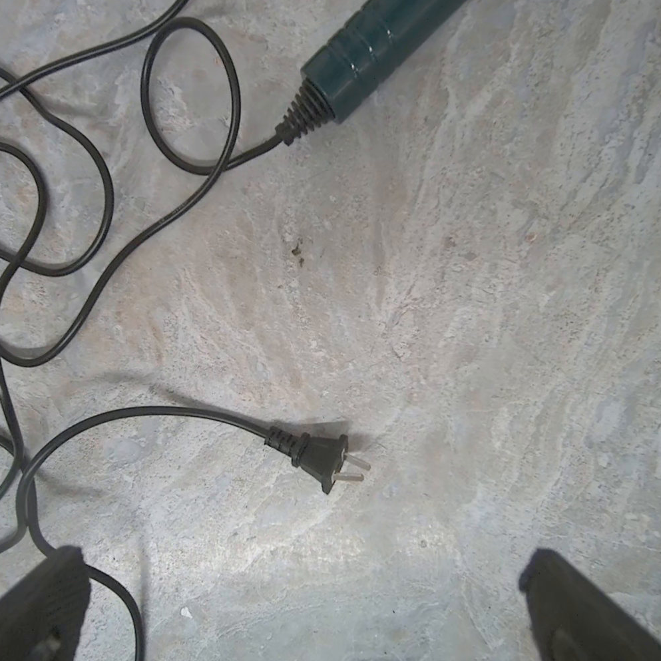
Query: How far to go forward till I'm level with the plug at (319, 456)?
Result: Around 123 millimeters forward.
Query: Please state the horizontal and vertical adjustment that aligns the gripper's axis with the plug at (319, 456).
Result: Move 8 millimeters right and 86 millimeters down.
